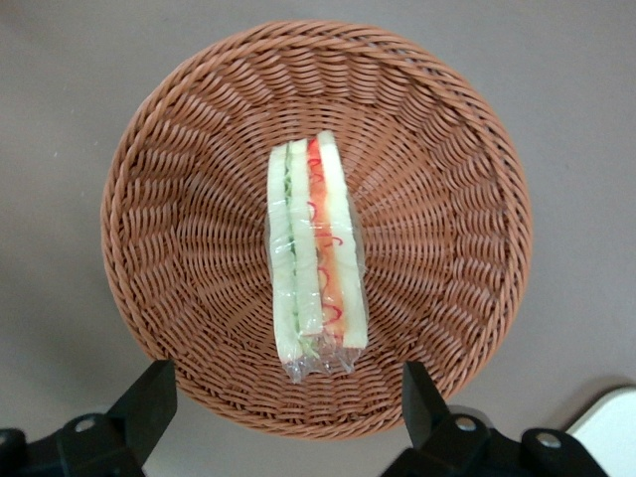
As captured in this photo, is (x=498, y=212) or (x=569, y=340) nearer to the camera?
(x=498, y=212)

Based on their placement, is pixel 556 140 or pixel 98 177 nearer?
pixel 556 140

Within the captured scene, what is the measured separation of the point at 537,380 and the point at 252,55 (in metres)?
0.34

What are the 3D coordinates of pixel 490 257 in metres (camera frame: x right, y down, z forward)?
(0.118, 0.010, 0.268)

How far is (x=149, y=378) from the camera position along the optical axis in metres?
0.13

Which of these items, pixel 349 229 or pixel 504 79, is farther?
pixel 504 79

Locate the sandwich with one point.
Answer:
(316,261)

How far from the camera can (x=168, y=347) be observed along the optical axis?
0.29 m

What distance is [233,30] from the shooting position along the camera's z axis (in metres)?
0.28

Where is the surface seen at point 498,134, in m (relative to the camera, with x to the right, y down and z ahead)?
(0.109, -0.067, 0.234)

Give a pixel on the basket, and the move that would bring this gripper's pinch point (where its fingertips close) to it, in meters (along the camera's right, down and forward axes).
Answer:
[200, 118], offset (-0.071, -0.139, 0.103)

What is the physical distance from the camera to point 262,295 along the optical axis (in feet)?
1.03

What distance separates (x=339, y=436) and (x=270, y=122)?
0.794ft

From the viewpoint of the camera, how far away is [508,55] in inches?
10.94

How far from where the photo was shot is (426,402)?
11.5 cm

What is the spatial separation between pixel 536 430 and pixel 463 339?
0.606ft

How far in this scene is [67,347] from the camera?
13.78 inches

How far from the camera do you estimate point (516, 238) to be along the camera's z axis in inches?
9.67

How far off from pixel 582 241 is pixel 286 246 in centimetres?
24.4
